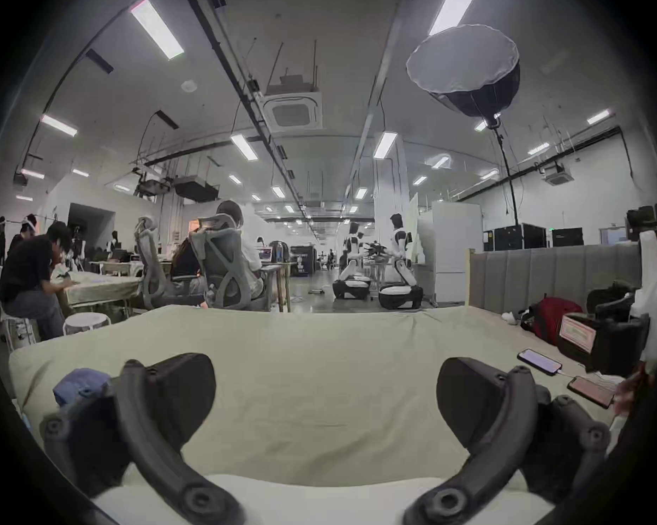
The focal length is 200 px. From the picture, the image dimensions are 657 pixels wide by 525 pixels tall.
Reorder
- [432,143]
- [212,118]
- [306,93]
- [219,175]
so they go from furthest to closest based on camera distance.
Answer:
[219,175]
[432,143]
[212,118]
[306,93]

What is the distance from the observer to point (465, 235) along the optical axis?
9.445ft

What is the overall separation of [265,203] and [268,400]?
8.273m

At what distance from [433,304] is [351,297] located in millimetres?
1551

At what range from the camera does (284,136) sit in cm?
563.5

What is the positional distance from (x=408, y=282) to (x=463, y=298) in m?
1.045

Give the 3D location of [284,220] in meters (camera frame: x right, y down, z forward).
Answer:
(-1.728, -1.668, 7.709)

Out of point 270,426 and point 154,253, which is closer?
point 270,426

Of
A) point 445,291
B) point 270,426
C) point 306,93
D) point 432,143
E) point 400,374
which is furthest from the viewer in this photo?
point 432,143

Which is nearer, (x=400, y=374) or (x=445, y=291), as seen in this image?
(x=400, y=374)

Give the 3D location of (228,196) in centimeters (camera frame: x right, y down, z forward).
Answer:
(-387.7, -256.3, 690.0)

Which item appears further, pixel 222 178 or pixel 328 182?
pixel 328 182

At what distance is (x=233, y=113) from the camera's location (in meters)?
4.055

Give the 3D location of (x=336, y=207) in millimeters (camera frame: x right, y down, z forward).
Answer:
(351, -2283, 8094)

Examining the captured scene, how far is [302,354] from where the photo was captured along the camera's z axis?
1.908 ft

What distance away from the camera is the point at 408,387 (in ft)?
1.265

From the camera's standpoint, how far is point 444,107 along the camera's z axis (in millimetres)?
3793

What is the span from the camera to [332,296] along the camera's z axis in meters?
4.117

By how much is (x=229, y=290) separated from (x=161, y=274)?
28.59 inches

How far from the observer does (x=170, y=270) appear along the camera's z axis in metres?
1.560

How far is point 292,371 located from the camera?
1.551 ft

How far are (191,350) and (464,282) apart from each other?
3646 millimetres

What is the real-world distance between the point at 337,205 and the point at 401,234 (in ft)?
18.071
